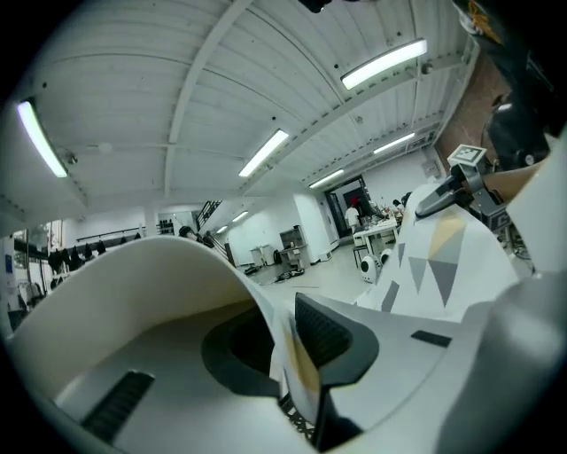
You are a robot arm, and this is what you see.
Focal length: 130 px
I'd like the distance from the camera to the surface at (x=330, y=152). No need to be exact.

Seen from the camera, the surface at (x=330, y=152) lies at a depth of 325 cm.

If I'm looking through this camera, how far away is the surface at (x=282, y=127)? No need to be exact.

Relative to the camera, the surface at (x=282, y=127) sits at a depth of 201 cm.

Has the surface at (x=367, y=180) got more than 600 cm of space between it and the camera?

no

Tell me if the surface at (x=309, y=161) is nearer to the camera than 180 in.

yes

